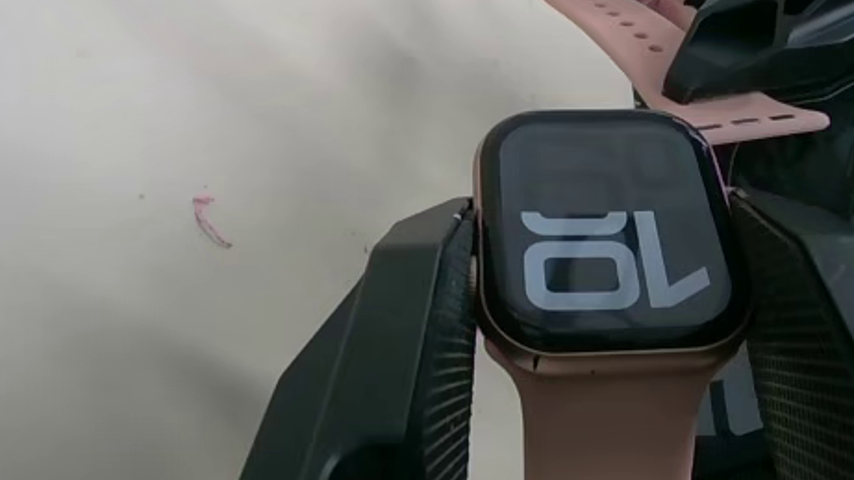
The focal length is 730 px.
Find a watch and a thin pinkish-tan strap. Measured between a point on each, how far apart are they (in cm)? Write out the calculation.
Watch: pixel (610, 275), depth ≈ 8.8 cm
Thin pinkish-tan strap: pixel (643, 43), depth ≈ 12.9 cm
Offset across the image ≈ 3.5 cm
Depth offset = 12.9 − 8.8 = 4.1 cm
Distance = √(offset across the image² + depth offset²) = √(3.5² + 4.1²) = 5.4 cm
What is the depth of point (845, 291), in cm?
6.7
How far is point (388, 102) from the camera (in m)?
0.183
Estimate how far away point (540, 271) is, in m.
0.088
